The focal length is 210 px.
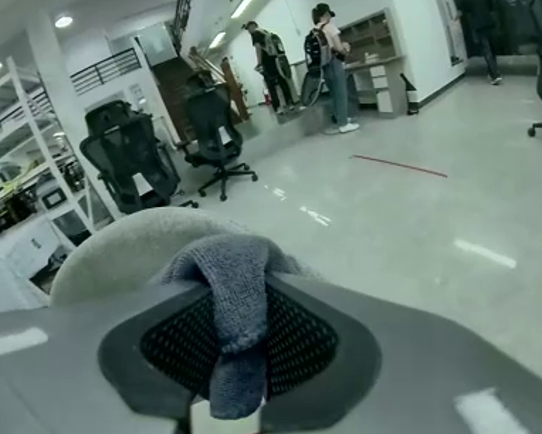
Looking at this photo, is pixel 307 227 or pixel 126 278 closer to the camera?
pixel 126 278

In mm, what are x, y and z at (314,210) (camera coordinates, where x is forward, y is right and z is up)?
(1442, 289, 38)

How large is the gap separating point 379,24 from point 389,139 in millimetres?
1493

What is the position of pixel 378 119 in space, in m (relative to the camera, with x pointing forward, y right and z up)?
(2.356, 1.357, 1.142)

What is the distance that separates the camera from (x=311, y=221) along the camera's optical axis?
1.364 meters

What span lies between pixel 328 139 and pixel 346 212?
1361mm

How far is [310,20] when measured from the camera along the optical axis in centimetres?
249.0

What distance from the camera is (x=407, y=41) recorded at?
177.8 cm

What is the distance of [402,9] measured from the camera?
1.588 metres

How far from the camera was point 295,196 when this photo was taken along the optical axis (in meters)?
1.654

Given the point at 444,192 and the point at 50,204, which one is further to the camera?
the point at 50,204

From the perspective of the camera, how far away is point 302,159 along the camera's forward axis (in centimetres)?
215.2

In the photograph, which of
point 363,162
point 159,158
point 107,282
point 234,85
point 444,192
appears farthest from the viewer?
point 234,85

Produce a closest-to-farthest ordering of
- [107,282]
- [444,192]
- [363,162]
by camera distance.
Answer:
1. [107,282]
2. [444,192]
3. [363,162]

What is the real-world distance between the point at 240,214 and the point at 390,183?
1.115m

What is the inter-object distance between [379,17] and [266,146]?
213.9 centimetres

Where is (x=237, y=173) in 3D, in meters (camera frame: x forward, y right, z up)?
(2.154, -0.342, 0.439)

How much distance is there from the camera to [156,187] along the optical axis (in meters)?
1.395

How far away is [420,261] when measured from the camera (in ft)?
2.926

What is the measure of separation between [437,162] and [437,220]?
2.048 feet

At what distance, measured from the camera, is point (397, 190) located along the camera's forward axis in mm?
1294

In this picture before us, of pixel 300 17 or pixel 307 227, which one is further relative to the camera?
pixel 300 17

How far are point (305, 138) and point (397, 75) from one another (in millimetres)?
1373
